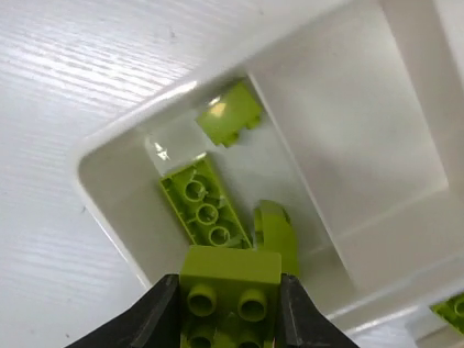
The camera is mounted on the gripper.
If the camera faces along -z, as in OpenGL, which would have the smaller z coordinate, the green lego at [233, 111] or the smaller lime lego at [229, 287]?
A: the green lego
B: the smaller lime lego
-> A
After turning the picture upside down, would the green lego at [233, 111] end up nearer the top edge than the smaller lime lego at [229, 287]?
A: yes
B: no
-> B
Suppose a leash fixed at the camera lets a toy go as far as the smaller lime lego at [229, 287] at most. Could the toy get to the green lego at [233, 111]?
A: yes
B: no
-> B
